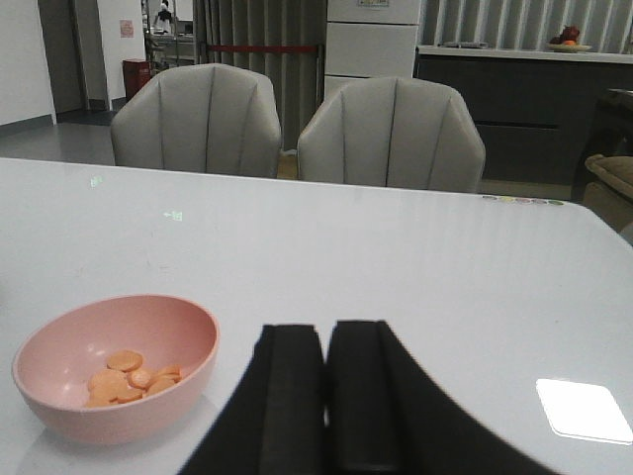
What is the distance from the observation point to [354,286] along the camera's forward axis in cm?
55.3

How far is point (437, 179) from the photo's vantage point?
1.270 m

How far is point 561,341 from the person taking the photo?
0.470 metres

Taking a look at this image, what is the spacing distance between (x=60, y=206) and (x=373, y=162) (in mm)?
817

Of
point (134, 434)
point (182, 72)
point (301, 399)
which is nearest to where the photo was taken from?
point (301, 399)

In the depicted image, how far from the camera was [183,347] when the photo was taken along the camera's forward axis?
403 millimetres

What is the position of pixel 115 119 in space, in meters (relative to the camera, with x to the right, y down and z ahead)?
(-0.548, -0.294, 1.353)

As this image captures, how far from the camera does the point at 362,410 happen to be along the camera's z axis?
0.088 meters

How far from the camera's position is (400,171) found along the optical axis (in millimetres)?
1327

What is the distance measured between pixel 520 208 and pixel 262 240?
1.476ft

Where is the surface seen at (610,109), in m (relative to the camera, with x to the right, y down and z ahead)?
(1.149, -0.451, 1.900)

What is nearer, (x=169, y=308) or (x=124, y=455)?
(x=124, y=455)

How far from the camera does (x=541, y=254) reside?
0.654 m

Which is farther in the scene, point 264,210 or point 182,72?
point 182,72

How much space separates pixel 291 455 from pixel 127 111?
4.676ft

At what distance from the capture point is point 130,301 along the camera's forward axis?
1.321 ft

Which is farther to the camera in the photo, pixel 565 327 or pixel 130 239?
pixel 130 239

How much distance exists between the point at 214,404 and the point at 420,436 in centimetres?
33.0

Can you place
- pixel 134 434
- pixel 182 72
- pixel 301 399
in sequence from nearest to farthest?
1. pixel 301 399
2. pixel 134 434
3. pixel 182 72

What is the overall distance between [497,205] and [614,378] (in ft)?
1.464

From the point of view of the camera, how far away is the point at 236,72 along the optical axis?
142.0 cm

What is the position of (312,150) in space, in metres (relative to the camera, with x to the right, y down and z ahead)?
(-0.004, -0.195, 1.261)

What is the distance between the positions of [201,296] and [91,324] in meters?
0.142
